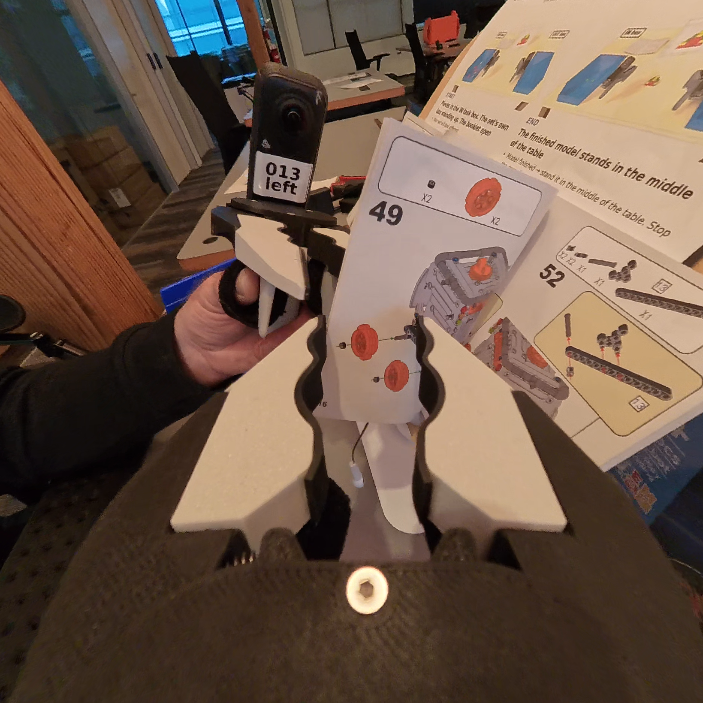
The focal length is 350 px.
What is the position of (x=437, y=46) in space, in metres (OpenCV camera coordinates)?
(1.069, -3.687, 4.118)

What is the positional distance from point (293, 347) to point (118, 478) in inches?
15.41

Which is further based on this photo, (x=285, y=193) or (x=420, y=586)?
(x=285, y=193)

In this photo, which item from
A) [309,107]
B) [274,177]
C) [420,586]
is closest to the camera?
[420,586]

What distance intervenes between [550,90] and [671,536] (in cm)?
28.3

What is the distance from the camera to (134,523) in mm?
64

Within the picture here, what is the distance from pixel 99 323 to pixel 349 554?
70.1 cm

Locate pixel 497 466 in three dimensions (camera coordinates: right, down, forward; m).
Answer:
(0.031, 0.024, 0.070)

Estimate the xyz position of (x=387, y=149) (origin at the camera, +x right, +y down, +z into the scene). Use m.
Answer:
(0.013, -0.068, 0.116)

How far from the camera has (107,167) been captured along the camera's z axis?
3.266 m

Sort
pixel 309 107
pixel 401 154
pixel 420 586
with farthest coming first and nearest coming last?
pixel 309 107, pixel 401 154, pixel 420 586

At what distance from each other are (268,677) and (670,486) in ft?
0.847

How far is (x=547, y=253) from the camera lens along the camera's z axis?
160mm

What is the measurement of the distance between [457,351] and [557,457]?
4.3 centimetres

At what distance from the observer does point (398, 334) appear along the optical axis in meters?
0.151

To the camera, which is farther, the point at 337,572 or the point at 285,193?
the point at 285,193

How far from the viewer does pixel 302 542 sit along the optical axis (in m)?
0.315

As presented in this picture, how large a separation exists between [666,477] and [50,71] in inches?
182.03

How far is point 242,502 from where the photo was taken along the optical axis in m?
0.066

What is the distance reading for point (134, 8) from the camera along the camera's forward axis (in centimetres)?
420.7

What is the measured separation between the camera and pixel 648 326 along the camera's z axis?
11.7 centimetres

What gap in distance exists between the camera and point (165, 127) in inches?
170.46

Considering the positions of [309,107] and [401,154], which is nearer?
[401,154]
